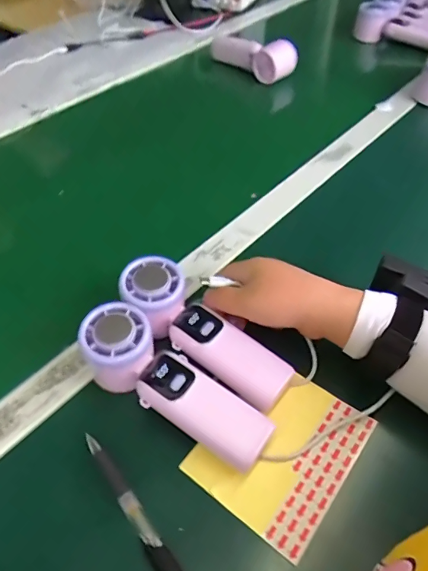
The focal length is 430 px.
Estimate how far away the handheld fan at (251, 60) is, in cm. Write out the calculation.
Endpoints: (211, 56), (298, 60)
True span ≈ 15.5 cm
Span in pixels = √((298 − 211)² + (60 − 56)²) = 87 px
Distance from the camera = focal length × true span / span in pixels = 430 × 15.5 / 87 = 76.6 cm
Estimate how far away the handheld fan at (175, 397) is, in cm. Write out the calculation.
Endpoints: (85, 317), (255, 462)
True span ≈ 16.9 cm
Span in pixels = √((255 − 85)² + (462 − 317)²) = 223 px
Distance from the camera = focal length × true span / span in pixels = 430 × 16.9 / 223 = 32.6 cm
